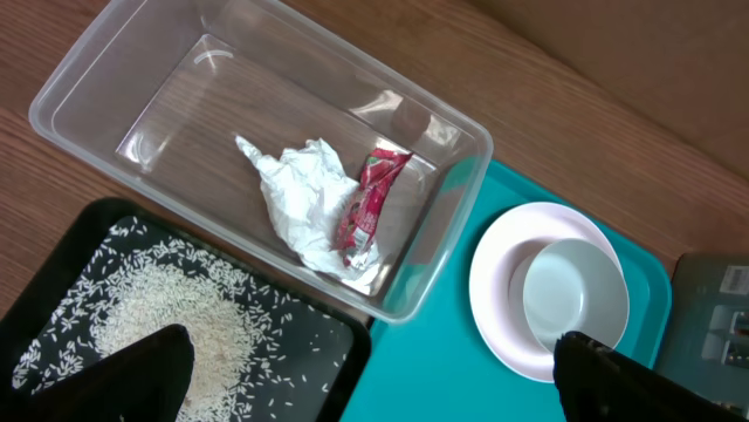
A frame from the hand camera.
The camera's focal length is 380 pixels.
the white tissue at x=308, y=188 left-right relation to gripper	left
fingertips → the red wrapper at x=386, y=162	309 millimeters
the teal serving tray at x=435, y=379 lateral position vs fingertips	60 millimeters to the right
Image up/down needed from the gripper axis for the teal serving tray at x=435, y=379	down
the teal serving tray at x=435, y=379 depth from viewpoint	384 millimeters
